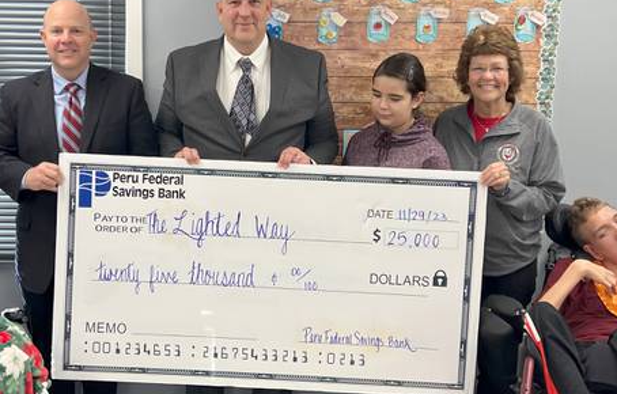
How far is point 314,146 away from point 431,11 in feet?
2.42

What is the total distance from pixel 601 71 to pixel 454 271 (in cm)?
113

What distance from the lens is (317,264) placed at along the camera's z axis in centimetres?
283

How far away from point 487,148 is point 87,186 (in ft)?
4.48

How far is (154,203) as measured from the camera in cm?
278

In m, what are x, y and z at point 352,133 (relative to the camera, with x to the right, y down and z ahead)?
(0.17, -0.25, 3.36)

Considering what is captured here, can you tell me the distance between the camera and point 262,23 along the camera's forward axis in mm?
2945

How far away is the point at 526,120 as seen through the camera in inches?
118

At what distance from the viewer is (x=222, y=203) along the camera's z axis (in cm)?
280

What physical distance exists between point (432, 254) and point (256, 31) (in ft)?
3.14

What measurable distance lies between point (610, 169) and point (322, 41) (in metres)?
1.24

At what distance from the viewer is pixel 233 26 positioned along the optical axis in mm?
2903

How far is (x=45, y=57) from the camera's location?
3274mm

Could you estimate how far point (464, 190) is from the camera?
2805 mm

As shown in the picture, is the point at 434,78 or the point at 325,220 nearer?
the point at 325,220

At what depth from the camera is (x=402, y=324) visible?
2.85 meters

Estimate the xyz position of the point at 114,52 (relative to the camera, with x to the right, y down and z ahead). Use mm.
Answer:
(-760, -568, 3295)

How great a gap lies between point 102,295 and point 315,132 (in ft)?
3.06

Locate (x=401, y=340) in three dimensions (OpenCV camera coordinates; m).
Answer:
(0.31, 0.48, 2.86)

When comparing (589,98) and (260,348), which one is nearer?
(260,348)

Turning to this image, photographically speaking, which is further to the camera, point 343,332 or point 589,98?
point 589,98
